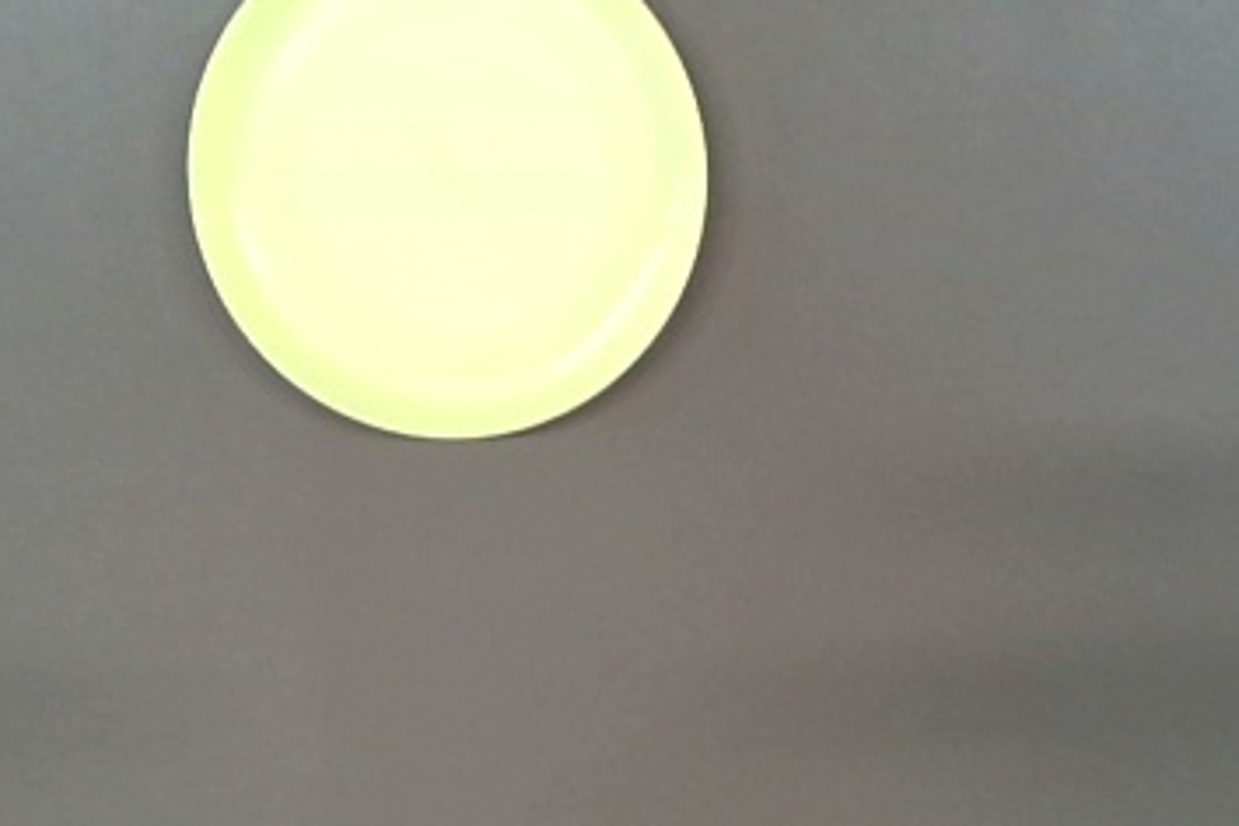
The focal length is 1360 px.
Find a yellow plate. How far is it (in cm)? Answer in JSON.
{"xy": [449, 180], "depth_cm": 49.7}
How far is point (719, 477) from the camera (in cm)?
52.3
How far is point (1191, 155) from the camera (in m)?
0.494
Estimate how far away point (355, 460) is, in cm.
52.4
